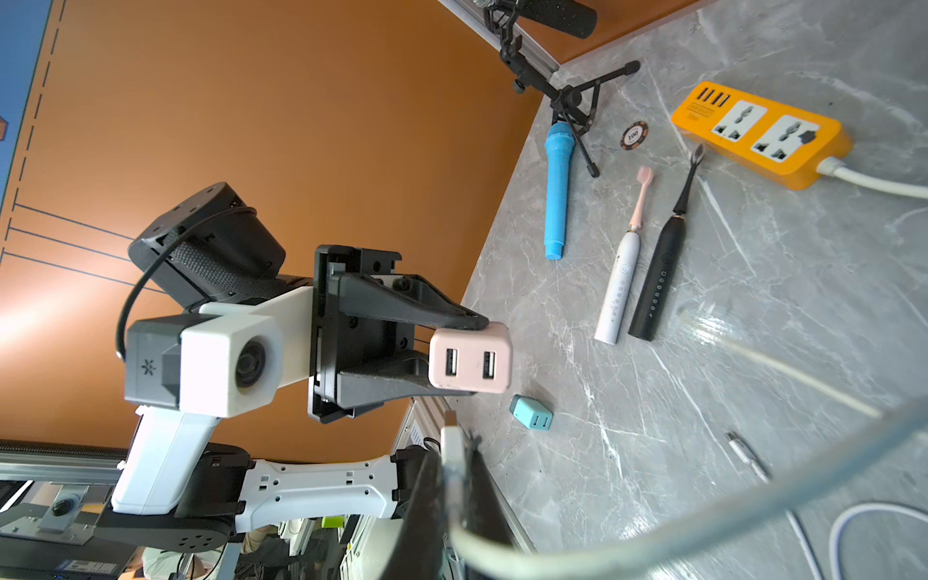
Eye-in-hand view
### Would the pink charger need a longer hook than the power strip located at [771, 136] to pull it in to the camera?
no

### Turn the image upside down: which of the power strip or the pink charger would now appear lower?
the power strip

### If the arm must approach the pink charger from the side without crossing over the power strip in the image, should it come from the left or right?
left

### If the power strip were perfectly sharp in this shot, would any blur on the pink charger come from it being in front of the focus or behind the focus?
in front of the focus

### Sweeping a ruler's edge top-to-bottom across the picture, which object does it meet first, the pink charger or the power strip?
the power strip

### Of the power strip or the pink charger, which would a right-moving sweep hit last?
the power strip

